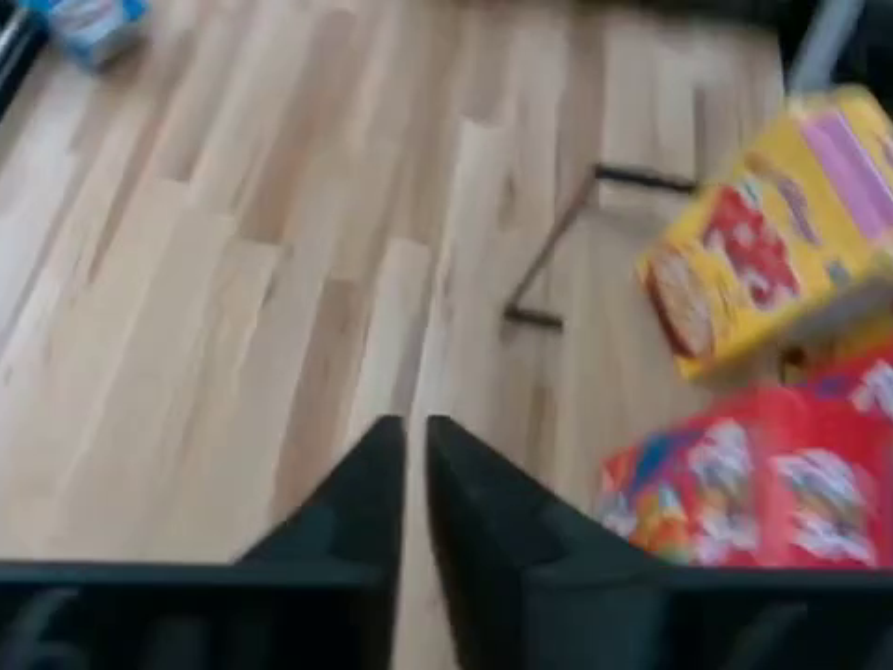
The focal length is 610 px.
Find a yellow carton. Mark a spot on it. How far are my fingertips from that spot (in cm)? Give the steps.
Where the fingertips would meet: at (420, 445), depth ≈ 11.0 cm
Yellow carton: at (800, 241), depth ≈ 23.5 cm
Forward = object depth - fingertip depth = 23.5 - 11.0 = 12.5 cm
Right of the fingertips ≈ 16.1 cm
Down from the fingertips ≈ -5.8 cm
Straight-line distance = sqrt(forward^2 + right^2 + down^2) = sqrt(12.5^2 + 16.1^2 + (-5.8)^2) = 21.2 cm
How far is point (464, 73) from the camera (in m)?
0.597
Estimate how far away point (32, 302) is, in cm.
47.4
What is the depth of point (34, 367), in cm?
45.3
